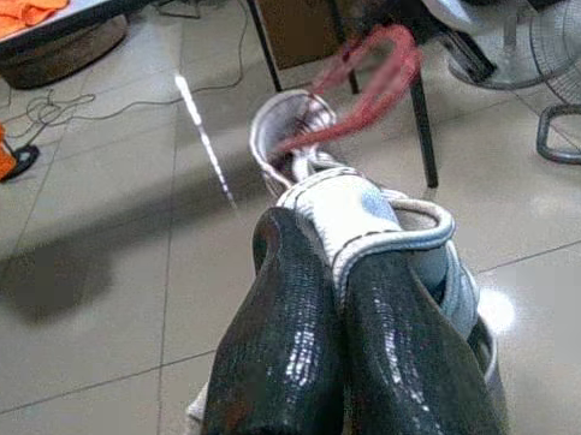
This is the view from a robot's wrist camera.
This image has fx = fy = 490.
| depth of the surface at (x=72, y=17) | 31.0 inches |
| farther item, the surface at (x=46, y=389) vs the surface at (x=182, y=240) | the surface at (x=182, y=240) |
| the surface at (x=61, y=358) observed depth | 45.9 inches |
| sensor-to-surface at (x=13, y=393) distance | 44.5 inches |
| the surface at (x=432, y=160) range from camera | 46.1 inches |
| camera range to the surface at (x=543, y=125) | 48.8 inches |
